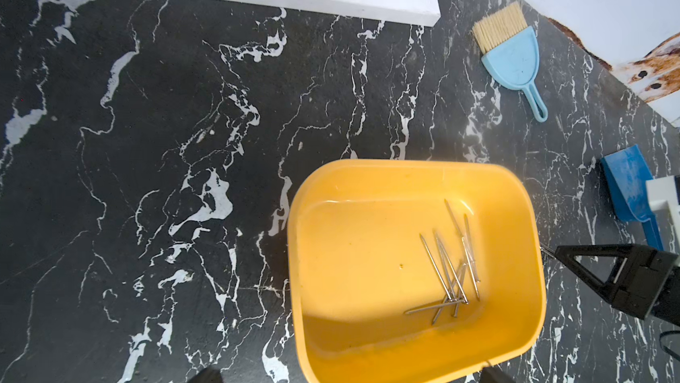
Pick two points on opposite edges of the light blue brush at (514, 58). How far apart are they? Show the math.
Actual span ≈ 15.6 cm
Edge pixels: (492, 15), (545, 120)
Apparent span = sqrt((545 - 492)^2 + (120 - 15)^2) = 118 px
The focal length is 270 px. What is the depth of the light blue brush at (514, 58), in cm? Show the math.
Depth = focal length * actual span / apparent span = 270 * 15.6 / 118 = 35.7 cm
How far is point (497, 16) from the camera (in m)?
0.37
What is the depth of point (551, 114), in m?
0.40
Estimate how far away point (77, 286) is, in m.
0.18
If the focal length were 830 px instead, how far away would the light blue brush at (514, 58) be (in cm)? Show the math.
Depth = focal length * actual span / apparent span = 830 * 15.6 / 118 = 109.7 cm
